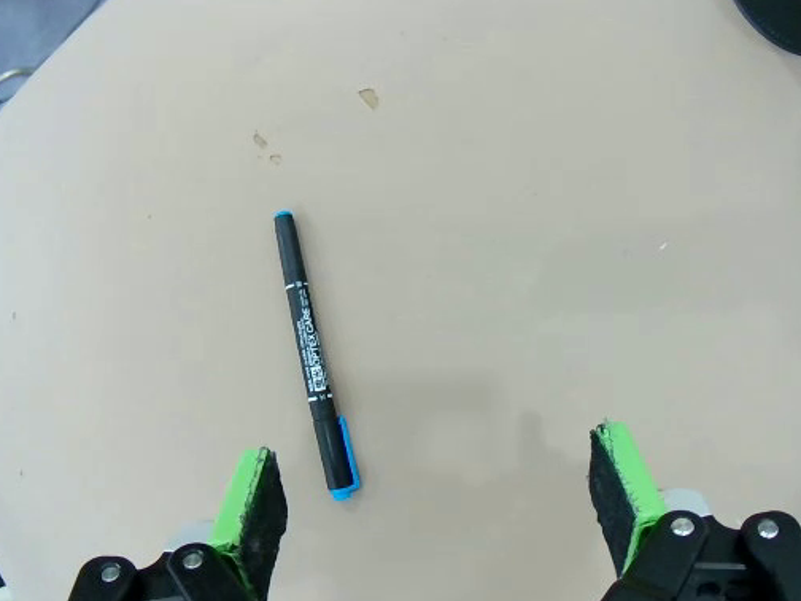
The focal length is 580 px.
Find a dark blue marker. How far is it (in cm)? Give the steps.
Location: (312, 353)
Edges: (281, 211), (347, 498)
Apparent span = sqrt((347 - 281)^2 + (498 - 211)^2) = 294 px
True span: about 13.2 cm
Distance from the camera = focal length * true span / apparent span = 580 * 13.2 / 294 = 26.0 cm
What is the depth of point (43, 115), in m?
0.30
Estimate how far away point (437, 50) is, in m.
0.26
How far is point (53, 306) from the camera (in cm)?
28.7
